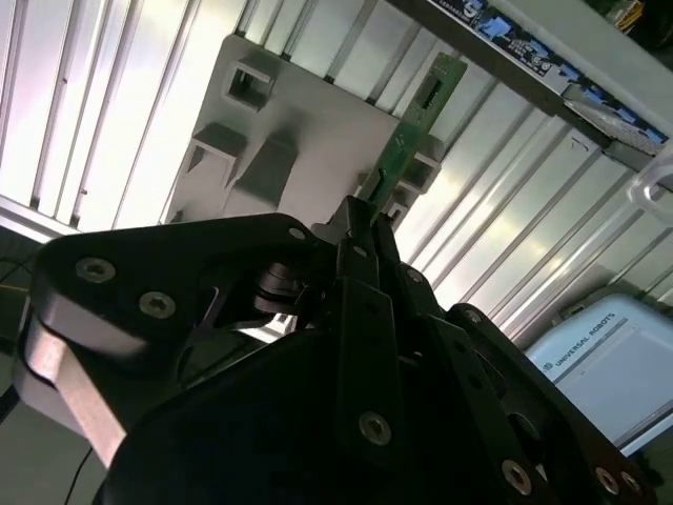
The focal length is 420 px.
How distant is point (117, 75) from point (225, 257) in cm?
33.8

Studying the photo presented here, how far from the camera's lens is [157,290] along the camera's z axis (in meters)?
0.07

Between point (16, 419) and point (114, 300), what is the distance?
6.061 feet

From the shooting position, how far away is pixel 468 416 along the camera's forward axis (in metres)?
0.07

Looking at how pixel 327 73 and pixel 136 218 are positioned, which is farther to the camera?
pixel 136 218

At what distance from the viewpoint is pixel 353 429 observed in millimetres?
61

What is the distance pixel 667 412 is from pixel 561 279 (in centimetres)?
24.6

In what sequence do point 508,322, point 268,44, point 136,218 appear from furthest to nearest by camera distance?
point 508,322 → point 136,218 → point 268,44

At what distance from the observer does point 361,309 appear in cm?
9.1

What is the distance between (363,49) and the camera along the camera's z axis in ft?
1.09

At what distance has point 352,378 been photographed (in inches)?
2.79

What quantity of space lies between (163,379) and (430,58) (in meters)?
0.34

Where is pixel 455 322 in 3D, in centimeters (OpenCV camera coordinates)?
(3.5, 2.1, 11.9)

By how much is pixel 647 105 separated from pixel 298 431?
0.710 ft

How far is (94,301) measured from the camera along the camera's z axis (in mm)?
66

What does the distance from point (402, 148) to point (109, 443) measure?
0.440 feet

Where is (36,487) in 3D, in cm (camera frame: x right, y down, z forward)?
(-99.0, 78.7, 136.8)

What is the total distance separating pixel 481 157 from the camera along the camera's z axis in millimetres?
375

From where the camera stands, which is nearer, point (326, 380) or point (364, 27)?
point (326, 380)

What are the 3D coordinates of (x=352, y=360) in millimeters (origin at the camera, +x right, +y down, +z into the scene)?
(3, 20, 75)

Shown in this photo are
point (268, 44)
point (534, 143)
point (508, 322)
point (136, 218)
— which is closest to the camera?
point (268, 44)

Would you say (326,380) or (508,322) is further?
(508,322)

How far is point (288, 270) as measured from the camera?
0.358 ft
